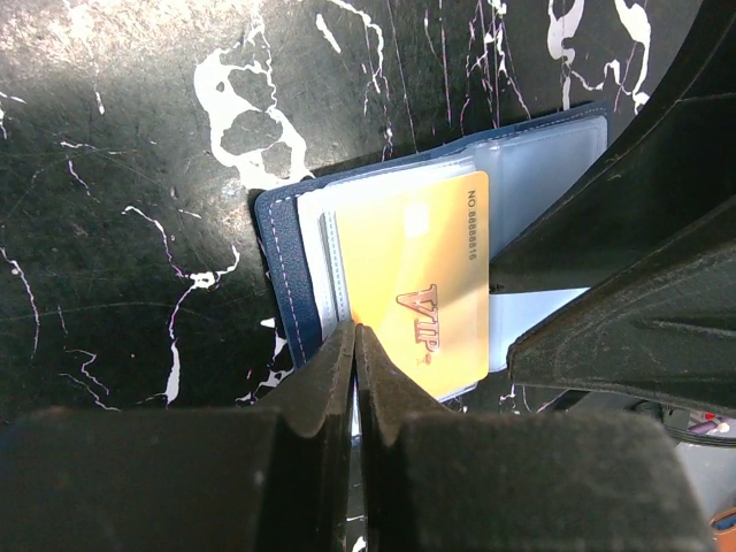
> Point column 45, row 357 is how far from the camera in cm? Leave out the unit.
11.5
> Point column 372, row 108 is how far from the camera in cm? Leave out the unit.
14.0
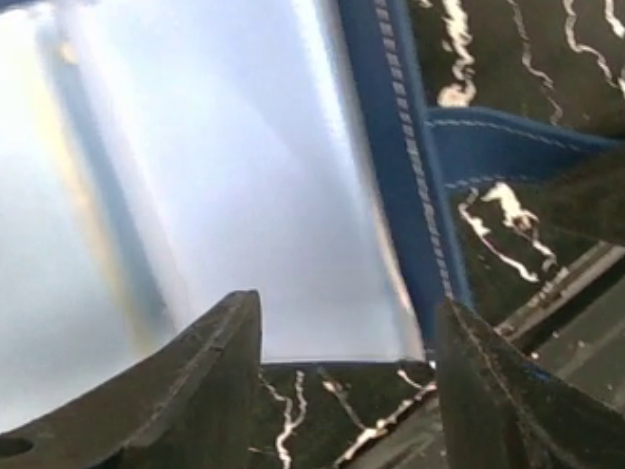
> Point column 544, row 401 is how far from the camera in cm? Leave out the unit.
8.9
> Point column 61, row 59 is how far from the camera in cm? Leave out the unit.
16.4
